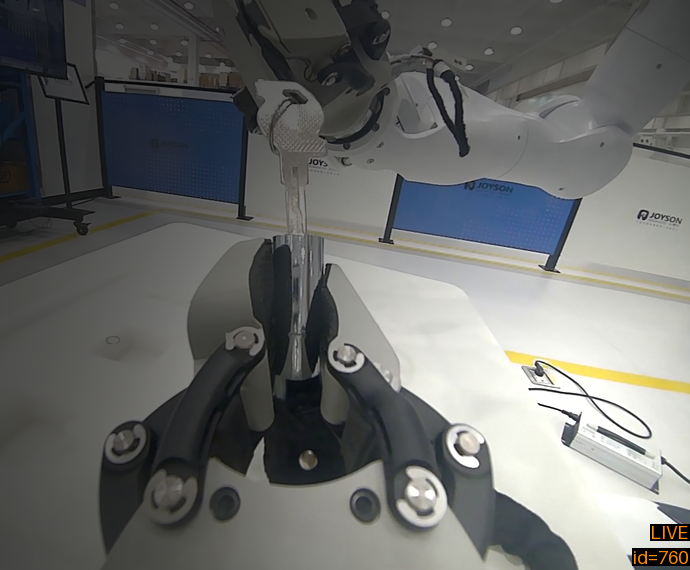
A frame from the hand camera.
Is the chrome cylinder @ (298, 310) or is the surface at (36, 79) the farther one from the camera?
The surface at (36, 79).
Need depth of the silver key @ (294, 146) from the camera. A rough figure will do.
112 mm.
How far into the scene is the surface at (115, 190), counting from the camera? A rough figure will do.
3102 mm.
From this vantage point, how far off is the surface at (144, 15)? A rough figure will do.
3824 mm.
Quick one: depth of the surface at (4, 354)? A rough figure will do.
192 mm.
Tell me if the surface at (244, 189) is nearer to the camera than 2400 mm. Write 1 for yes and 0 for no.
0
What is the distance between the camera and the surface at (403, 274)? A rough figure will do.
650 mm.
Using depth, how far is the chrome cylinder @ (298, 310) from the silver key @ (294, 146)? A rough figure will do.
57 mm.
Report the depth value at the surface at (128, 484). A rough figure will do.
59 mm.
